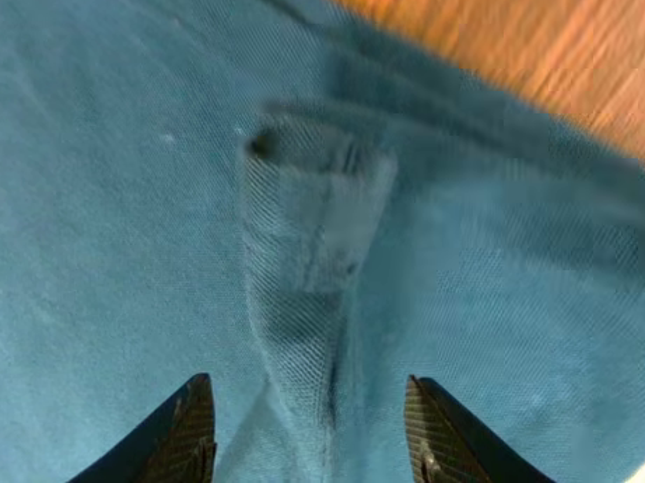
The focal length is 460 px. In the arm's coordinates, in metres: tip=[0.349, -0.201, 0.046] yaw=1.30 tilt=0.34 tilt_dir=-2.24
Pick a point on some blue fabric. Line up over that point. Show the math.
Blue fabric: pixel (123, 251)
Where the gripper would land: (375, 291)
Offset right in the picture ~ -0.099 m
Offset up in the picture ~ 0.001 m
Picture right, in the arm's axes = (cos(yaw), sin(yaw)) = (cos(1.30), sin(1.30)) = (0.267, 0.964)
Picture up, in the arm's axes = (-sin(yaw), cos(yaw)) = (-0.964, 0.267)
Move = offset right * picture right + offset up * picture up = -0.099 * (0.267, 0.964) + 0.001 * (-0.964, 0.267) = (-0.027, -0.095) m
Goal = tip + move = (0.349, -0.201) + (-0.027, -0.095) = (0.322, -0.296) m
Distance to move = sqrt((-0.027)**2 + (-0.095)**2) = 0.099 m
Lined up already (within 0.02 m)? 0.099 >= 0.02, so no
